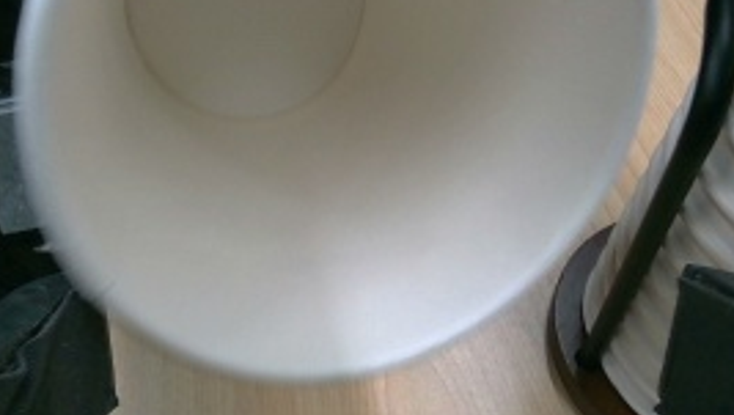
<question>So which is further, point 290,399 or point 663,45? Tell me briefly.</question>
<answer>point 663,45</answer>
<question>Now find how far point 290,399 is from point 666,273. Tell me briefly.</question>
<answer>Somewhere around 12.7 cm.</answer>
<question>I'd like the distance from the camera to point 64,322. Tell me briefly.</question>
<answer>Roughly 7.0 cm.</answer>
<question>Depth reading at point 586,342? Answer in a sentence.</question>
<answer>Its depth is about 19.4 cm.</answer>
<question>What's the depth to point 666,273? Tell me briefly.</question>
<answer>15.4 cm.</answer>
